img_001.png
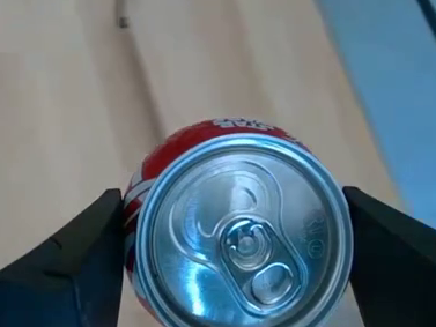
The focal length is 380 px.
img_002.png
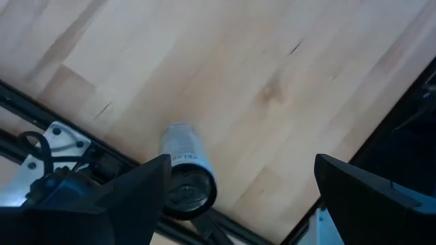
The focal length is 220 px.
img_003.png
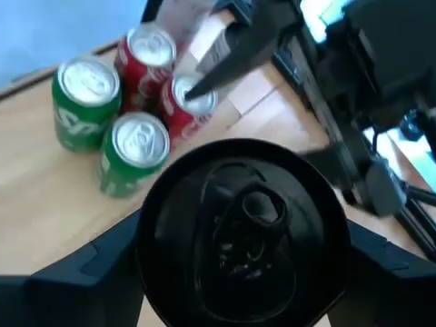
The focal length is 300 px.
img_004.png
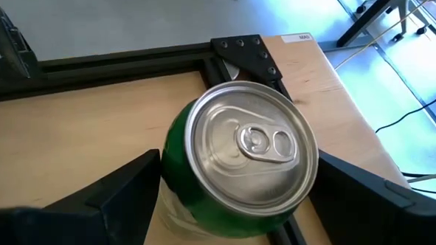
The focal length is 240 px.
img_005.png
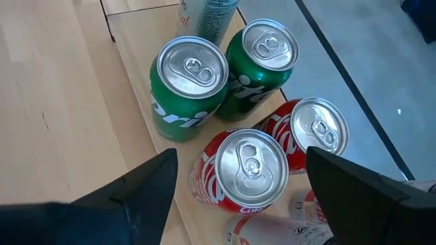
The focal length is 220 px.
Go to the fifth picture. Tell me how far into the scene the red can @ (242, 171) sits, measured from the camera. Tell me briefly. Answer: It's roughly 15.5 cm from the lens.
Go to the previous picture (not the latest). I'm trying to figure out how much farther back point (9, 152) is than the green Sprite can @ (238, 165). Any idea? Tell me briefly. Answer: Looks like 8.6 cm.
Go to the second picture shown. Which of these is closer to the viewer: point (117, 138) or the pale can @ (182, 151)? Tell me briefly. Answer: Should be the pale can @ (182, 151).
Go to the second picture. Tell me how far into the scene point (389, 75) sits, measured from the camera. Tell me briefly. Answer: Estimated at 39.6 cm.
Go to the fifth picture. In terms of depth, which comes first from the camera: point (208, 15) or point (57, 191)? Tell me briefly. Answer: Point (208, 15) is nearer.
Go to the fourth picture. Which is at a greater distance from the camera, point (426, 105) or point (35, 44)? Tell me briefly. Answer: Point (426, 105).
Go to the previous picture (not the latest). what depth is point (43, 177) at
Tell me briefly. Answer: It's roughly 17.4 cm from the lens.
